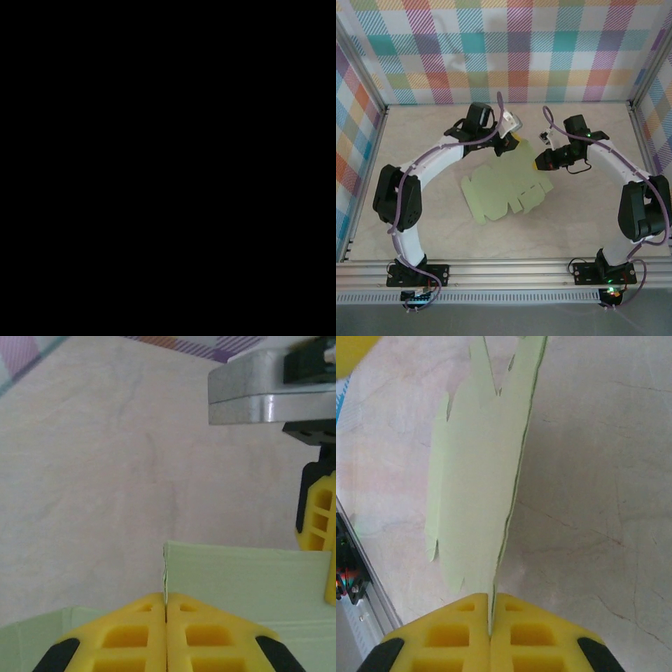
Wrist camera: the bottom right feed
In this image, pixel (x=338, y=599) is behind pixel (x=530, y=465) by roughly 0.245m.
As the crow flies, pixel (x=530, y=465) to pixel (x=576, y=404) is 0.067m.
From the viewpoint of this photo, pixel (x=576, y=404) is 0.242m away.
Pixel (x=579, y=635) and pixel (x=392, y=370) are 0.510m apart.
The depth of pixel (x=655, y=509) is 0.200m.
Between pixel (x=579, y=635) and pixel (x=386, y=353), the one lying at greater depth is pixel (x=386, y=353).
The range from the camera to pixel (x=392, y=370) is 0.454m.
